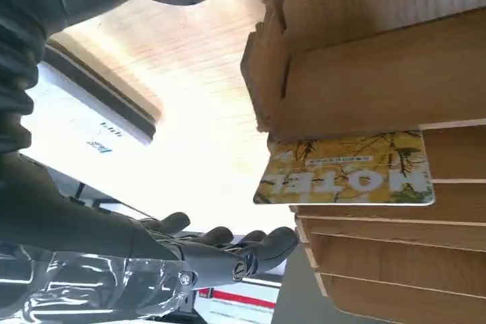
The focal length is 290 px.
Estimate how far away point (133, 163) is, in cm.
41.8
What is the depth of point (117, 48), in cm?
21.8
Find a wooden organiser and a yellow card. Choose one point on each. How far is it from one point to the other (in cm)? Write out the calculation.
Wooden organiser: pixel (399, 81), depth ~ 11.2 cm
Yellow card: pixel (345, 169), depth ~ 9.9 cm
Difference across the image ~ 4.3 cm
Depth difference = 11.2 - 9.9 = 1.3 cm
Total distance = sqrt(difference across the image**2 + depth difference**2) = sqrt(4.3**2 + 1.3**2) = 4.5 cm
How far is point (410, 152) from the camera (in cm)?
9.5
